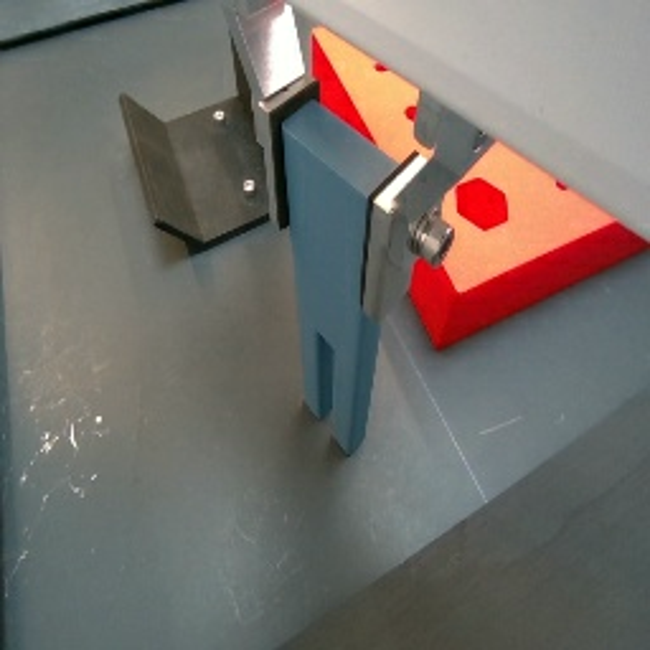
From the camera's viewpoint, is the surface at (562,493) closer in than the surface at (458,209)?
Yes

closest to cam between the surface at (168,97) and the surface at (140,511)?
Looks like the surface at (140,511).

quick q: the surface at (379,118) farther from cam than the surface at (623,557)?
Yes

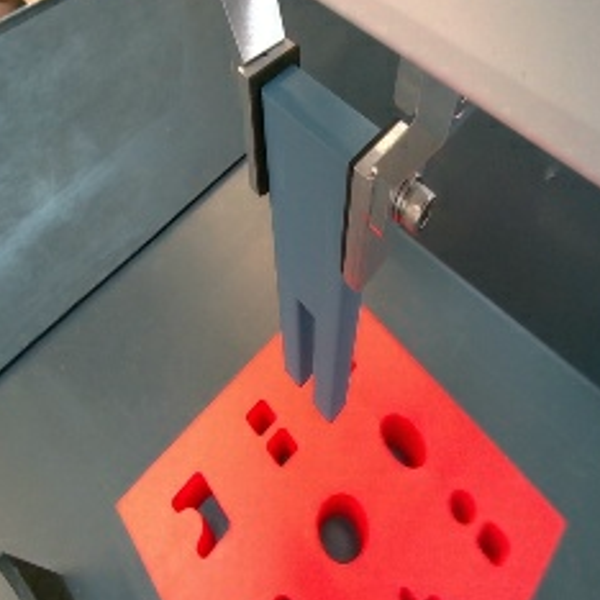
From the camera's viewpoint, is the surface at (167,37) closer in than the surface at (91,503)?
No

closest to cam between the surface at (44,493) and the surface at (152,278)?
Looks like the surface at (44,493).

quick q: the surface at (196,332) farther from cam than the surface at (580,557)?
Yes

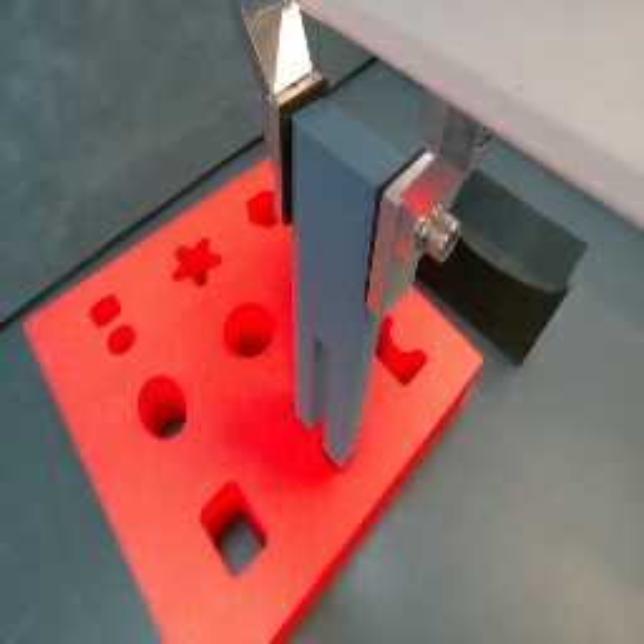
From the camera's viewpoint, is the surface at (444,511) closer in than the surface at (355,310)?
No

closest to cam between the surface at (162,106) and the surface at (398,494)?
Looks like the surface at (398,494).

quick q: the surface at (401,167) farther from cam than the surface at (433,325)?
No

